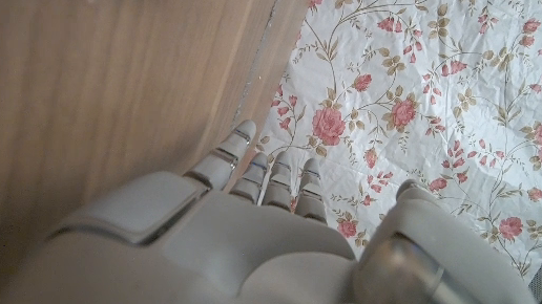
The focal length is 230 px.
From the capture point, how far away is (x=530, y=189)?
1.658 feet

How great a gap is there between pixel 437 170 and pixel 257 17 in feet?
1.79

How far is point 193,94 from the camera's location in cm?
16.4

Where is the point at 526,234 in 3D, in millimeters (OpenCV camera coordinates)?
(663, 198, 527)

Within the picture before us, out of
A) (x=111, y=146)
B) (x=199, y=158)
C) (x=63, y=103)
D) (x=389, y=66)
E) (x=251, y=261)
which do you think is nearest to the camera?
(x=251, y=261)

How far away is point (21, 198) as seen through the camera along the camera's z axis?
8.5 centimetres

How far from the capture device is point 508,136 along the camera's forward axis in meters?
0.50

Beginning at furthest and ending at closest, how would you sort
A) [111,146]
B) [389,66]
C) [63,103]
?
1. [389,66]
2. [111,146]
3. [63,103]

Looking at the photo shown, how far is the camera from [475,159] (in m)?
0.51

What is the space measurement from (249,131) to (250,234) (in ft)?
0.33

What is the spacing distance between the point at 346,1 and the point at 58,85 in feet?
1.80

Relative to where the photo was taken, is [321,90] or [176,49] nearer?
[176,49]

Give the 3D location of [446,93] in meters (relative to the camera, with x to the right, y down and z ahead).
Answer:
(0.412, -0.126, 0.499)

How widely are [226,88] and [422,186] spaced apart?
0.55 metres

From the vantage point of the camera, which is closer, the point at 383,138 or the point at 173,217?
the point at 173,217

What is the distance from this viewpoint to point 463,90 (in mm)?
495

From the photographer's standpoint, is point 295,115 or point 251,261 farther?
point 295,115

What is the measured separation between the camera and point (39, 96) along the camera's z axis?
0.251ft

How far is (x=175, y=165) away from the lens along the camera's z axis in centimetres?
18.2

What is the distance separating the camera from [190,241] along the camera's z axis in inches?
2.49

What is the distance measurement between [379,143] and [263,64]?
0.36 metres

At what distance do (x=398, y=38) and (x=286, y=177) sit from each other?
1.653 feet

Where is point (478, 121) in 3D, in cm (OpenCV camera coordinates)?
(49.5, -6.9, 50.0)
